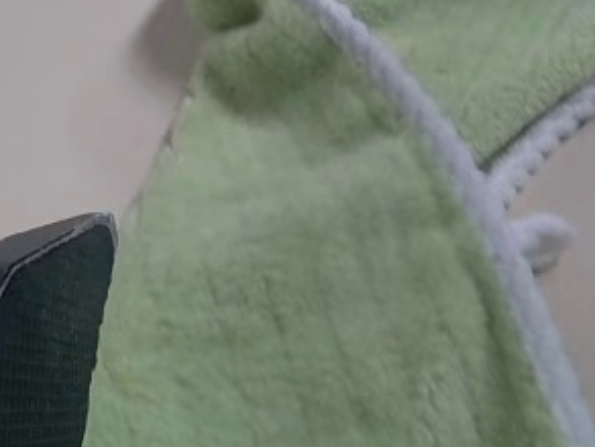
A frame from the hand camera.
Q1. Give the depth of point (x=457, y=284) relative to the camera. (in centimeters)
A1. Around 19.5 centimeters.

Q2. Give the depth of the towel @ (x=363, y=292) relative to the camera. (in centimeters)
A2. Around 19.9 centimeters.

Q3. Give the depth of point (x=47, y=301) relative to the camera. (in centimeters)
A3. Around 8.1 centimeters.

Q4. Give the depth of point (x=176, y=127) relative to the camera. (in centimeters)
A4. Around 26.5 centimeters.

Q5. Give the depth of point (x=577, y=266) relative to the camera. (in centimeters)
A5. Around 20.3 centimeters.

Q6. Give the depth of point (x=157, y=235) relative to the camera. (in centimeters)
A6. Around 22.6 centimeters.

